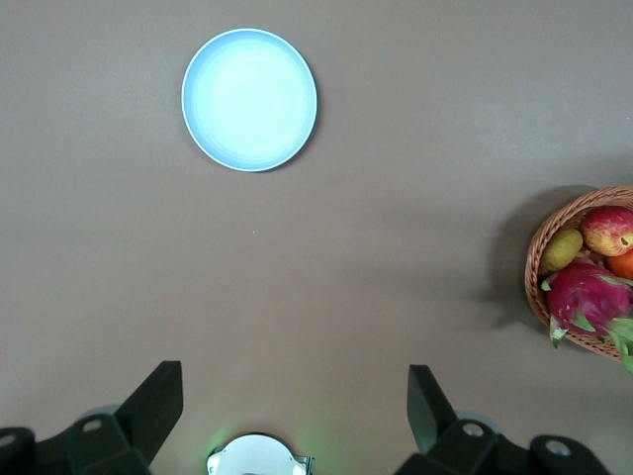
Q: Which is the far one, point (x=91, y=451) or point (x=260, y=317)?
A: Out of point (x=91, y=451) and point (x=260, y=317), the one further from the camera is point (x=260, y=317).
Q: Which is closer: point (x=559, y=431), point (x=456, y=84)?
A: Of point (x=559, y=431) and point (x=456, y=84), the lower depth value goes to point (x=456, y=84).
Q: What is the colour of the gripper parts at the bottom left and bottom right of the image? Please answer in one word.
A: Black
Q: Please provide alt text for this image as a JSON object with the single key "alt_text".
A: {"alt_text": "View from above of a plate and a wicker basket of fruit on a plain surface, with black gripper parts along the bottom edge"}
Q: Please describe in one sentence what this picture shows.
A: The picture shows a plain greyish surface with a round, light blue plate, a wicker basket of fruit partly in view at the right, and dark gripper parts and a white rounded object at the bottom edge.
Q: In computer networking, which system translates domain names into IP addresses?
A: The Domain Name System (DNS)
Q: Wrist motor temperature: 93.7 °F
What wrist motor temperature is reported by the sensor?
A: 93.7 °F
